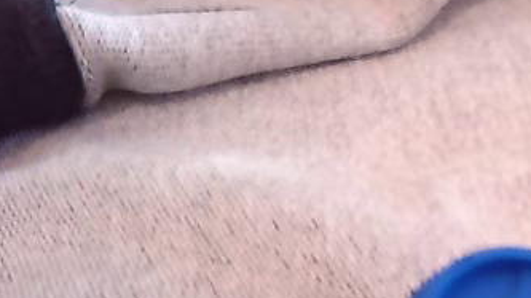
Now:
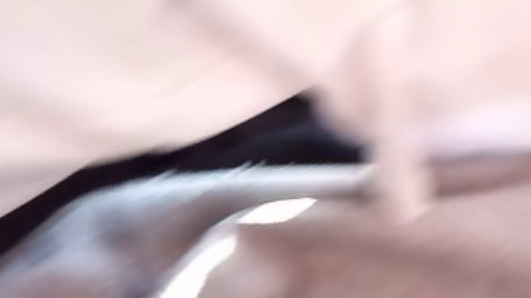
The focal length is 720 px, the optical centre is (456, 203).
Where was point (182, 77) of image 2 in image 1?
out of view
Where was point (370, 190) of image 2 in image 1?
out of view
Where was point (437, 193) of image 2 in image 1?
out of view
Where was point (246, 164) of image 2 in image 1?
out of view
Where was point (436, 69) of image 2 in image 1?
out of view
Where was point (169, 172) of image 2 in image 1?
out of view
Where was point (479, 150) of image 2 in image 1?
out of view
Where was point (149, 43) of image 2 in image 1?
out of view
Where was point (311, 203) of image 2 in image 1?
out of view
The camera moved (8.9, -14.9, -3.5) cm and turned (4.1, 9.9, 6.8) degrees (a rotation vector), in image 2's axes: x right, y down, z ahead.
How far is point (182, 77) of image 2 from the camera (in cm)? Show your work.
Same point in image 1: out of view, so can't triangulate
Depth: about 24.9 cm
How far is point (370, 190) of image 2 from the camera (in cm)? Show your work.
Same point in image 1: out of view, so can't triangulate
Depth: about 34.1 cm
